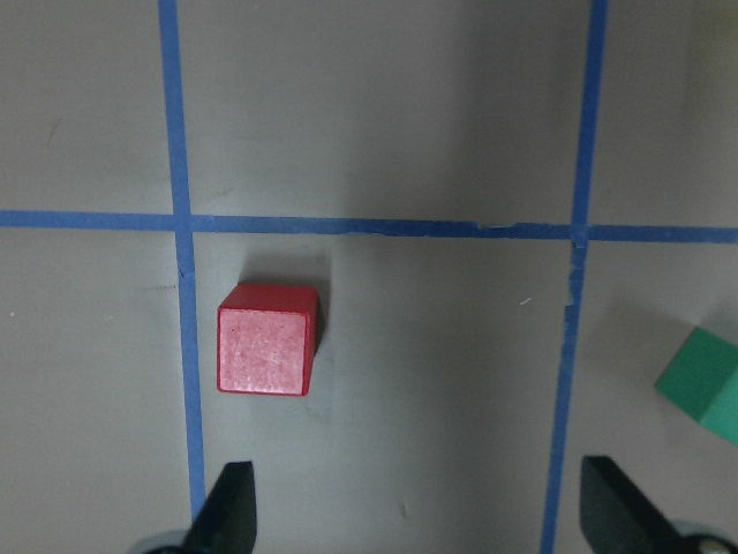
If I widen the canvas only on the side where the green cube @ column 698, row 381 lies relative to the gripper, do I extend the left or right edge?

Right

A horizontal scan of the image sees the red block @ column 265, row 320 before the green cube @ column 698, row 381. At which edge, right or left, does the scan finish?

Right

